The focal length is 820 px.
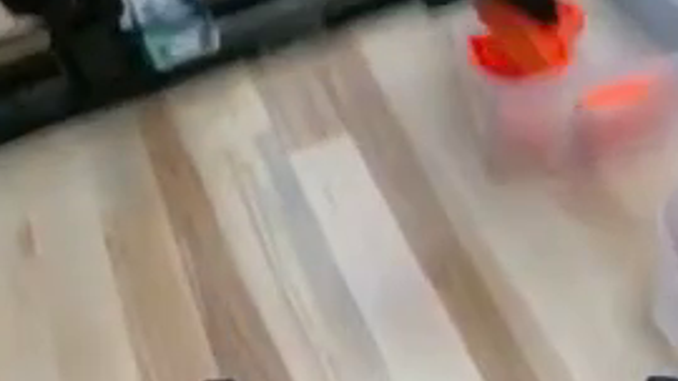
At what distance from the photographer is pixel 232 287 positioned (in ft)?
1.611

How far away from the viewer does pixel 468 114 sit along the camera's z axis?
559 mm

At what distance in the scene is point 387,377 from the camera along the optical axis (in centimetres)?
43.6

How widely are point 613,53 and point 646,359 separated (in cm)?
23.3

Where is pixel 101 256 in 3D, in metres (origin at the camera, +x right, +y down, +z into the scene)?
(-0.152, 0.043, 0.522)

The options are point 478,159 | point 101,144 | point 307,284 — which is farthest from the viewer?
point 101,144

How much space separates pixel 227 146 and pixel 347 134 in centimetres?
8.4

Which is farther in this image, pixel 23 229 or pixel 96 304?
pixel 23 229

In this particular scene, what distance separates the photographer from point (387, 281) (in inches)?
18.81

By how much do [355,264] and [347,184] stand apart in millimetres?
65

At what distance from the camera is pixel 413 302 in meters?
0.466

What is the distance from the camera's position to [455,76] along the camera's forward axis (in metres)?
0.586

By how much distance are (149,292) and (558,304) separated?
0.244 metres

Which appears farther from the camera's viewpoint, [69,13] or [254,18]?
[254,18]

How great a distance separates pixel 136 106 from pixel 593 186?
1.083 ft

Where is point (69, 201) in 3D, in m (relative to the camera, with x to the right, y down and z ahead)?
(-0.183, 0.009, 0.558)

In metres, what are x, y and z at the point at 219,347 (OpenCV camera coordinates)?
(-0.069, 0.091, 0.463)

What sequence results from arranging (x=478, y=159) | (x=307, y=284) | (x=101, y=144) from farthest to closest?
(x=101, y=144)
(x=478, y=159)
(x=307, y=284)

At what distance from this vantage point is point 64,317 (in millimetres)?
494

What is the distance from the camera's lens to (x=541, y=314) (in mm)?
449

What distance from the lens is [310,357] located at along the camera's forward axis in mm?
451

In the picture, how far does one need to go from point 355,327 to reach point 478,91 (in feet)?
0.520
